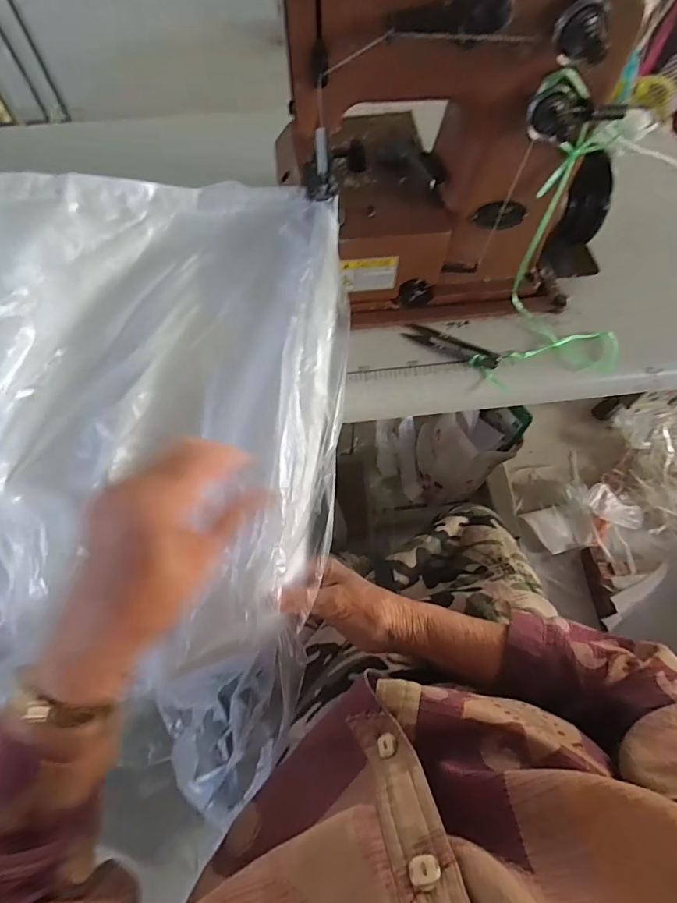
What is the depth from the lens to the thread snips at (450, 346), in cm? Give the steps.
Edges: (406, 326), (498, 362)
True size parallel to the image plane ≈ 10.2 cm
Apparent size = sqrt((498 - 406)^2 + (362 - 326)^2) = 99 px
Focal length ≈ 440 px
Distance from the camera = focal length * true size / apparent size = 440 * 10.2 / 99 = 45.3 cm
